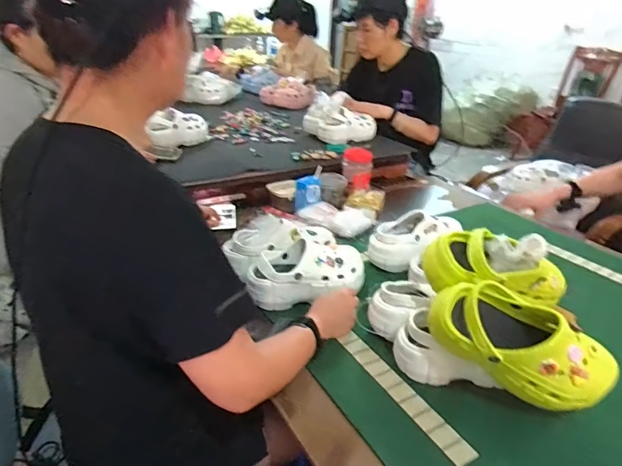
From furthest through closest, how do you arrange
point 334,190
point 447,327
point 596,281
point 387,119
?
1. point 387,119
2. point 334,190
3. point 596,281
4. point 447,327

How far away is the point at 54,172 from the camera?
20.02 inches

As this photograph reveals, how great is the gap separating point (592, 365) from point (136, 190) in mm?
672

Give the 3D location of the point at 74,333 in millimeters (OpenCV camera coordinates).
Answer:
(-388, 166, 677)

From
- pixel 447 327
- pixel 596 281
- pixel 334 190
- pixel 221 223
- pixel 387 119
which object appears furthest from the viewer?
pixel 387 119

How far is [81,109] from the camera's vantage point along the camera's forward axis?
0.510m

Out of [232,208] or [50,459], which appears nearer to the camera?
[50,459]

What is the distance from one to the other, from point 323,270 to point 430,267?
23.1cm

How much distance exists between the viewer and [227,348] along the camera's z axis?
500 mm

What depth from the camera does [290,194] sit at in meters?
1.226

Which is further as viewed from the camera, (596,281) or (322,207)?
(322,207)

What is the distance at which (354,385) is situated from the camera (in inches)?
25.41

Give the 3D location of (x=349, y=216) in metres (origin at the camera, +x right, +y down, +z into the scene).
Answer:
(0.103, -0.040, 1.139)

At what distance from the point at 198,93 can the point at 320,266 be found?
1.414 m

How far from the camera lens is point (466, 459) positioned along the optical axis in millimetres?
534

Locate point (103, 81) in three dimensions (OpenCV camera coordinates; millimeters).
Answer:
(-248, -179, 524)

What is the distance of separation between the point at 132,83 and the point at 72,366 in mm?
472

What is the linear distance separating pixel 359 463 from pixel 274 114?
154.4cm

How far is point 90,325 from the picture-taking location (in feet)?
2.237

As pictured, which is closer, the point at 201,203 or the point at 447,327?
the point at 447,327

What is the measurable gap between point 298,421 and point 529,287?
0.407m

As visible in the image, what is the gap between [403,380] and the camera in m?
0.658

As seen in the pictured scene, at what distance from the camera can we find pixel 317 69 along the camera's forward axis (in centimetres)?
220.7
